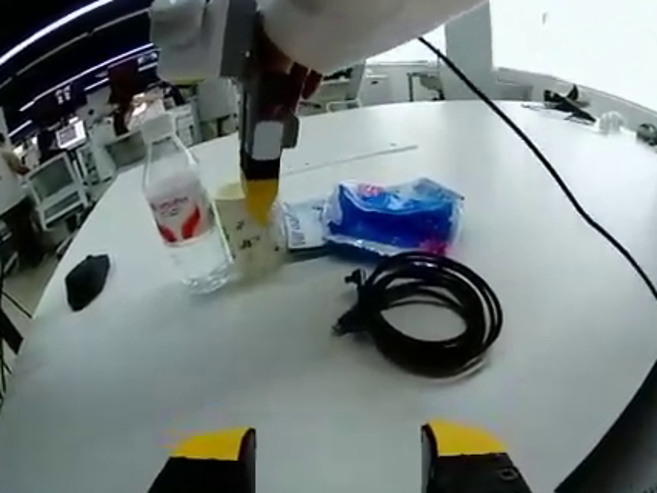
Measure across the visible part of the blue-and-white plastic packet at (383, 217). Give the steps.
Physical size ~ 13.9 cm
Endpoints: (323, 219), (459, 215)
Size in pixels = sqrt((459 - 323)**2 + (219 - 215)**2) = 136 px
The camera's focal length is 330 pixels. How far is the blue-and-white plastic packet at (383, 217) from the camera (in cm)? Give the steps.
Distance from the camera = focal length * physical size / size in pixels = 330 * 13.9 / 136 = 33.7 cm
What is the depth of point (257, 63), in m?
0.172
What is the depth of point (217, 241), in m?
0.291
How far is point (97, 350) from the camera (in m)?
0.255
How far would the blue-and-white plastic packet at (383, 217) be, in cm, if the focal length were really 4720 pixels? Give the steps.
Distance from the camera = focal length * physical size / size in pixels = 4720 * 13.9 / 136 = 482.4 cm
